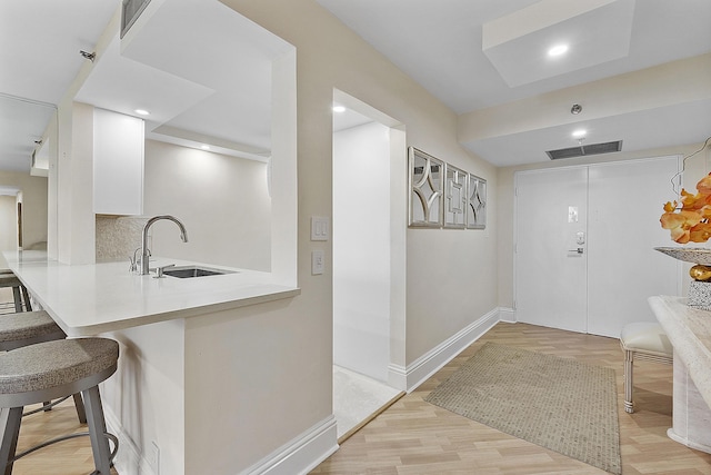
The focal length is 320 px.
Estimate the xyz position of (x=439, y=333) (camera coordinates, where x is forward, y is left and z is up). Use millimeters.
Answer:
(2959, -768, -874)

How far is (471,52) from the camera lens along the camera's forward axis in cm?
222

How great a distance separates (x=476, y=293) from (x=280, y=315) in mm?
2878

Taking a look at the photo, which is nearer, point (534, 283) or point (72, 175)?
point (72, 175)

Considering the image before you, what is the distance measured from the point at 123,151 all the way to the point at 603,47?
335 centimetres

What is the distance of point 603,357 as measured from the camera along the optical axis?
3.12 m

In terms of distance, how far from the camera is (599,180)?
3.81 m

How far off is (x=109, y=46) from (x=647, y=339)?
355cm

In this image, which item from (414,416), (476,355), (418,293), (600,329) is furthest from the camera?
(600,329)

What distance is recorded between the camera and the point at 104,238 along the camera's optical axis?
2.94 metres

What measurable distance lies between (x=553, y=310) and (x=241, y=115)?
4.30 meters

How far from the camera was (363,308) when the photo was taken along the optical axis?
2.84 metres

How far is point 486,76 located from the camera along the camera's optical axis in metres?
2.55

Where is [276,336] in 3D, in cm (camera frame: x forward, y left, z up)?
(151, 37, -46)

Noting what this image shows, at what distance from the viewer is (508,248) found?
445 centimetres

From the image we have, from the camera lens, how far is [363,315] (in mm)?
2834

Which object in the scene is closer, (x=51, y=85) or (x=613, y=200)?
(x=51, y=85)

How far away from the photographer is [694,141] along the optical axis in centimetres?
317

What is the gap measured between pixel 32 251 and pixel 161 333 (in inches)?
84.7

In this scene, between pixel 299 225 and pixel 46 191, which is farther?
pixel 46 191

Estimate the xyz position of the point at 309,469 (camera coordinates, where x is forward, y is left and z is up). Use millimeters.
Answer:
(1630, 232, -1170)

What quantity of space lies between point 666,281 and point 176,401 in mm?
4583

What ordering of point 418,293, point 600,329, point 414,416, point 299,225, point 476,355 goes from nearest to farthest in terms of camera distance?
point 299,225 < point 414,416 < point 418,293 < point 476,355 < point 600,329
